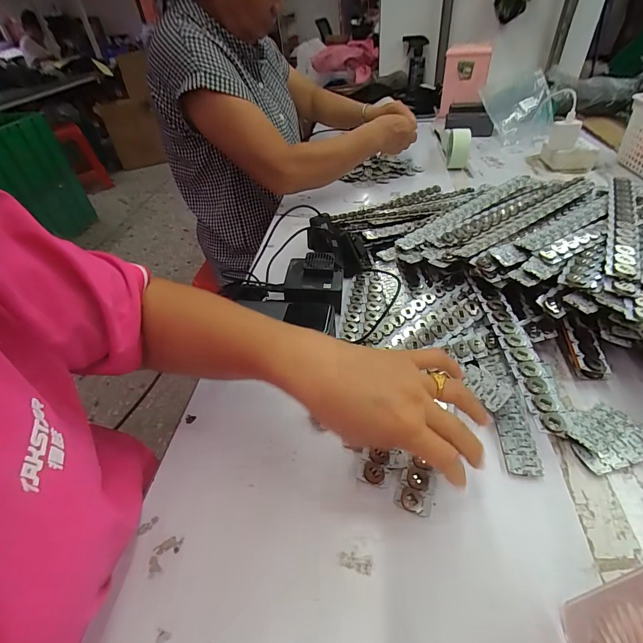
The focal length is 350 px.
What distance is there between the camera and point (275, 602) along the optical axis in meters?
0.260

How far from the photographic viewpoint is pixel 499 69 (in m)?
0.979

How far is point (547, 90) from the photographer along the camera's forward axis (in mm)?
932

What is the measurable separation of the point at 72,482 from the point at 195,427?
16.2 centimetres

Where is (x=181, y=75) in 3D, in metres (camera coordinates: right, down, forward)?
(-0.244, -0.429, 0.616)

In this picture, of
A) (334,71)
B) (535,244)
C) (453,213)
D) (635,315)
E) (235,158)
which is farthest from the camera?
(334,71)

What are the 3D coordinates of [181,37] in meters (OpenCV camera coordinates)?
(-0.249, -0.504, 0.627)

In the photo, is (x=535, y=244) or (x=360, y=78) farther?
(x=360, y=78)

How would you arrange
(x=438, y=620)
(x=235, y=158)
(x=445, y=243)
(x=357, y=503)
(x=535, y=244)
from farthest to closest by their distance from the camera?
(x=235, y=158)
(x=445, y=243)
(x=535, y=244)
(x=357, y=503)
(x=438, y=620)

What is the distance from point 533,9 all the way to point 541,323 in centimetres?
118.1

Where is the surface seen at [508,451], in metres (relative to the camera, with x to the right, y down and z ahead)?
(0.173, 0.120, 0.325)

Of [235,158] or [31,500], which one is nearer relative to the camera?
[31,500]

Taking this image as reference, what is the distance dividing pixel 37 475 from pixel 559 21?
157.5 cm

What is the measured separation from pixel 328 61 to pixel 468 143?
834 mm

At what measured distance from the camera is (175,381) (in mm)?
1353

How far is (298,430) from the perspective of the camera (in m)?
0.362

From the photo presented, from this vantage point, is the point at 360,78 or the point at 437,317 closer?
the point at 437,317

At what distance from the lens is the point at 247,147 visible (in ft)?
2.092

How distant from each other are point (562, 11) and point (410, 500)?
145.0cm

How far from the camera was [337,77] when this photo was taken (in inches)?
54.99

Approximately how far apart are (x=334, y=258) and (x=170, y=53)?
1.734 feet

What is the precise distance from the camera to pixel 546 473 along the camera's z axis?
0.309 meters

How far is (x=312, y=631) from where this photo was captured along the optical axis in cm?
24.7
